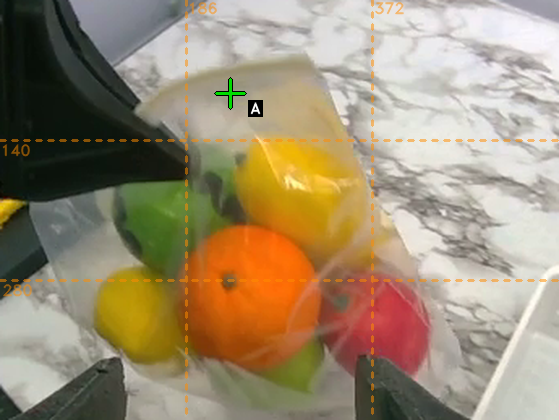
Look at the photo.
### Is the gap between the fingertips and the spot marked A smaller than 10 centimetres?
No.

